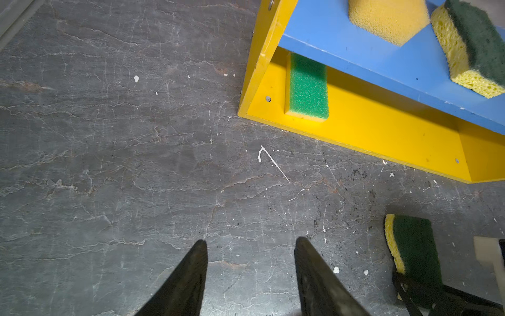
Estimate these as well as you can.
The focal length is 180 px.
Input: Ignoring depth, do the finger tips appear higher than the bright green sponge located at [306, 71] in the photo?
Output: no
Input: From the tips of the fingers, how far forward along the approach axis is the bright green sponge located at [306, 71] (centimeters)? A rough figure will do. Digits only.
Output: 26
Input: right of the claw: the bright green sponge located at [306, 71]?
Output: yes
